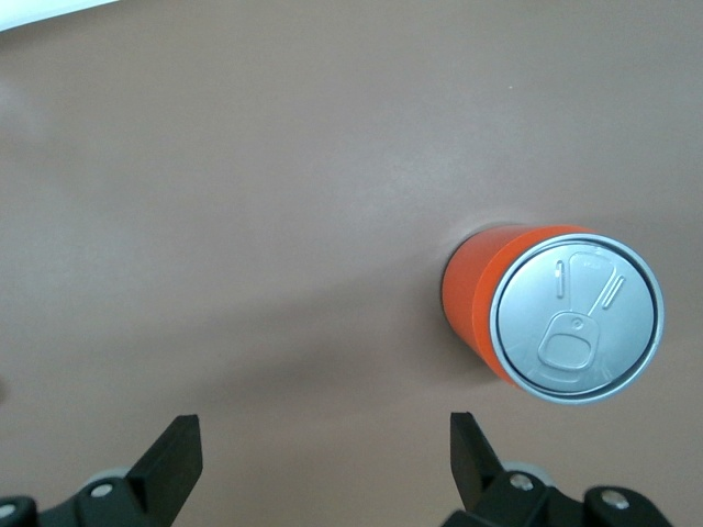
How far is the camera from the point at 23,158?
597mm

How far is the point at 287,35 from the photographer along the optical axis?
575 millimetres

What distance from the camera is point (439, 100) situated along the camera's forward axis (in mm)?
579

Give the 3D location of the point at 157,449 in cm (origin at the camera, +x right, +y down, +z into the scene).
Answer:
(-7.6, 7.2, 16.3)

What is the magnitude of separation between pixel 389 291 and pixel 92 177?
45.1cm

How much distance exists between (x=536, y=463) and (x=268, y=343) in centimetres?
43.4

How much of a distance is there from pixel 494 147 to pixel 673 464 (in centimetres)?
53.4

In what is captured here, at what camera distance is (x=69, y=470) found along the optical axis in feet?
2.097

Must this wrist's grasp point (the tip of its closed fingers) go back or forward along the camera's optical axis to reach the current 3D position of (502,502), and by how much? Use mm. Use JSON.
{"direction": "back", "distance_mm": 66}

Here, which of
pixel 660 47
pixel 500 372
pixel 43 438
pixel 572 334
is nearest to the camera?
pixel 572 334

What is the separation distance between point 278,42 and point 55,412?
2.068 feet

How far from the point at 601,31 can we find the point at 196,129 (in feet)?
1.857

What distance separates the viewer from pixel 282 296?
60.9 cm

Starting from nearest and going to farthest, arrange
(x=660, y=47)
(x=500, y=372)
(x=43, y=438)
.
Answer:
1. (x=500, y=372)
2. (x=660, y=47)
3. (x=43, y=438)

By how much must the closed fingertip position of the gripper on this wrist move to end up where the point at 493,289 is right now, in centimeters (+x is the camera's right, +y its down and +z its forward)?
(14.4, -3.7, 24.2)

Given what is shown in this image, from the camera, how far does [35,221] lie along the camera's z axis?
60.5cm

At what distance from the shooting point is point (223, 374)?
621 millimetres

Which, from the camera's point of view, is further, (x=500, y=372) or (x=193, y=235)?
(x=193, y=235)

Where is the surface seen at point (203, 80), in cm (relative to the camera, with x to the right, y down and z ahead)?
(-20.8, -25.5, 58.2)

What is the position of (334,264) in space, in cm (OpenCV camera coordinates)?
(-2.8, -0.2, 60.3)

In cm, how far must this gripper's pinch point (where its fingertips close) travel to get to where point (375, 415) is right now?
48.8

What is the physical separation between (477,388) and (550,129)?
1.241 ft

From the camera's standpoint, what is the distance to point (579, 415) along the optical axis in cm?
61.6

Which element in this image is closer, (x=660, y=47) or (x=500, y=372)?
(x=500, y=372)

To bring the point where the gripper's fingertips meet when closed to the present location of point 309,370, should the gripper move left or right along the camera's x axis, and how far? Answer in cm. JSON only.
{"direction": "left", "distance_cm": 5.5}

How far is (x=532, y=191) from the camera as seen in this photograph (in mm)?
587
